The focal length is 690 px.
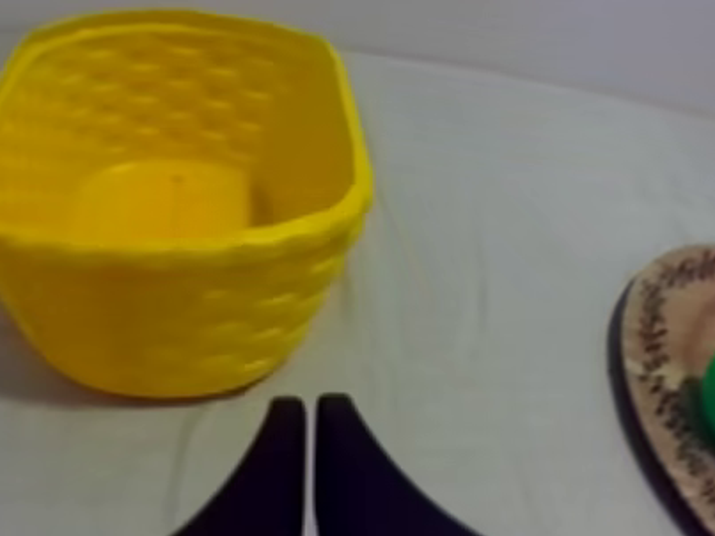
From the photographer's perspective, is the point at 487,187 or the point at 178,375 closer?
the point at 178,375

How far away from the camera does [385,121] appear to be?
603 mm

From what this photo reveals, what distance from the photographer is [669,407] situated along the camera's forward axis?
0.369m

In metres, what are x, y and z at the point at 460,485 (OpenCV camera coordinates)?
(0.052, 0.106, 0.325)

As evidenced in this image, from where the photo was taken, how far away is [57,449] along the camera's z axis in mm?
306

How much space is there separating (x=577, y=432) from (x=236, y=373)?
0.188 meters

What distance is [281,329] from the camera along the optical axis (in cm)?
32.1

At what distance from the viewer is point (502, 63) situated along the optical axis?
718 millimetres

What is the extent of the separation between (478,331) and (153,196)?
22.6 centimetres

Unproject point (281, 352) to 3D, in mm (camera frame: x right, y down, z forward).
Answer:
(-38, 42, 342)

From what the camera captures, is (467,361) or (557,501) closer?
(557,501)

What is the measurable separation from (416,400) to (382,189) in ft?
0.668

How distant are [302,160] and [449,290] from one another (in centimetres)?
12.5

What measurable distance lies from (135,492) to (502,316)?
0.246 metres

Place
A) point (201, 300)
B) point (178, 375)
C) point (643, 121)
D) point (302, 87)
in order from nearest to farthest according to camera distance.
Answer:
point (201, 300)
point (178, 375)
point (302, 87)
point (643, 121)

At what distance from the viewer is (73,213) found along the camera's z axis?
0.408 metres

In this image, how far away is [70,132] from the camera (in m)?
0.405

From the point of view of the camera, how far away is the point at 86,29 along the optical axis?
0.384 metres

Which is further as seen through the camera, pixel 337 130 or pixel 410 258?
pixel 410 258

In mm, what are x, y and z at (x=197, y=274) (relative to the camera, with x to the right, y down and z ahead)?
(-63, 2, 266)

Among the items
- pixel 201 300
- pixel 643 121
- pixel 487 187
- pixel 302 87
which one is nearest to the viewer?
pixel 201 300

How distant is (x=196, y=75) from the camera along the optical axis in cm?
42.9

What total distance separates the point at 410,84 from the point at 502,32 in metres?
0.128
